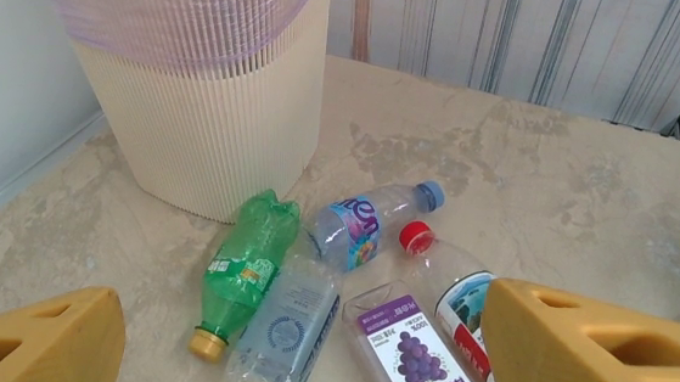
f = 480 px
Compute the x-y correction (end-effector frame, no approach) needed to point the gripper at the grape-labelled bottle at pixel x=409, y=364.
1. left by 8.6 centimetres and down by 24.8 centimetres 2. right by 8.6 centimetres and up by 24.8 centimetres 3. right by 8.6 centimetres and down by 24.8 centimetres 4. left by 8.6 centimetres and up by 24.8 centimetres
-> 3
Distance between end-effector fingertips and the blue-capped bottle at pixel x=366, y=224?
1. 9.0 centimetres 2. 35.8 centimetres 3. 17.9 centimetres
-> 2
What's the distance to the grape-labelled bottle at pixel x=409, y=364 from the camera position?
1. 18.7 centimetres 2. 36.1 centimetres 3. 5.0 centimetres 4. 9.6 centimetres
-> 2
Must the end effector translate rightward to align with the green bottle at pixel x=246, y=260?
1. No 2. Yes
-> 1
Along the approach axis only, how far from the fingertips to the green bottle at pixel x=246, y=260?
1. 25.8 centimetres 2. 45.2 centimetres 3. 14.7 centimetres
-> 1
